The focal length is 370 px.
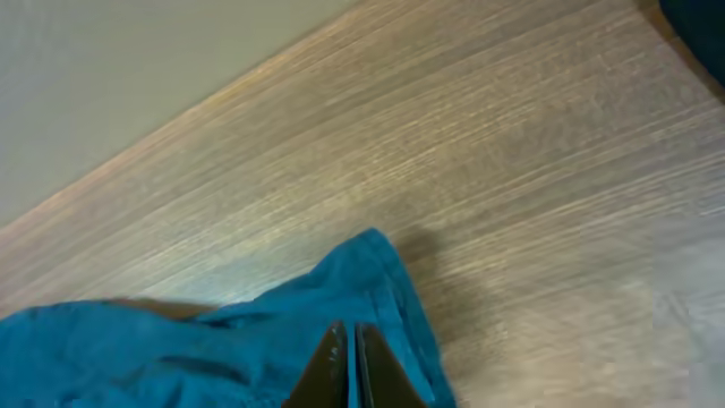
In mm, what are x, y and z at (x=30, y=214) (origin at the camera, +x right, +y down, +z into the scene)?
(-373, 14, 412)

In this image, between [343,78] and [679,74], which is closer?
[679,74]

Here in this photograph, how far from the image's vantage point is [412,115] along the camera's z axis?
0.267 m

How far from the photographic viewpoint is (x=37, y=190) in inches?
15.77

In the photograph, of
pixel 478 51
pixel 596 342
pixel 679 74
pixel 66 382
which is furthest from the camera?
pixel 66 382

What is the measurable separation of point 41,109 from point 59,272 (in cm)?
15.6

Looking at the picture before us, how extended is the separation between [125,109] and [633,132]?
40.7 cm

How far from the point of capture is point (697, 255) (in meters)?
0.178

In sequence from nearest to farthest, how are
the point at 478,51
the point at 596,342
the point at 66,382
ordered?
the point at 596,342 → the point at 478,51 → the point at 66,382

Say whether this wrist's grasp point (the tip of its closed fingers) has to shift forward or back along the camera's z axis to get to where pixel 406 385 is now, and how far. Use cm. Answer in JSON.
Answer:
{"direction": "back", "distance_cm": 3.4}

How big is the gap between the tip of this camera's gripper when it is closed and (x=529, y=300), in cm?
14.0

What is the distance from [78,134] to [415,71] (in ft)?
1.074

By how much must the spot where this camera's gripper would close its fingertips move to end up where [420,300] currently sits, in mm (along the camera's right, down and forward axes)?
(37, 24, 125)

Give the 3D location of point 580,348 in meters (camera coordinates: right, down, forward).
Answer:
(0.111, 0.073, 0.183)

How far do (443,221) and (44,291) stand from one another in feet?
1.275

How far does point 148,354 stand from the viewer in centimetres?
27.9

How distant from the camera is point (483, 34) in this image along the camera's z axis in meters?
0.268

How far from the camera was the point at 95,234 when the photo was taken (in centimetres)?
35.7

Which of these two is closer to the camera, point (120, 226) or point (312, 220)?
point (312, 220)

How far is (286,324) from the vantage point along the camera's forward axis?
24.0cm

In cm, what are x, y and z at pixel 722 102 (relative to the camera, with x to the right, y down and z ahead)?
(19.6, -5.4, 19.7)

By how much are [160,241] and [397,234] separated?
214 mm

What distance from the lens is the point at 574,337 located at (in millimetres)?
185

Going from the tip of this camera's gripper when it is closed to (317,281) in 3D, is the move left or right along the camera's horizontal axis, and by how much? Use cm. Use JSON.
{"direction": "left", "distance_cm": 2.7}

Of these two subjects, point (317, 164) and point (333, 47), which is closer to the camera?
point (317, 164)

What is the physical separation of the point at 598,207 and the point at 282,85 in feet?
0.856

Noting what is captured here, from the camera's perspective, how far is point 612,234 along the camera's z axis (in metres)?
0.195
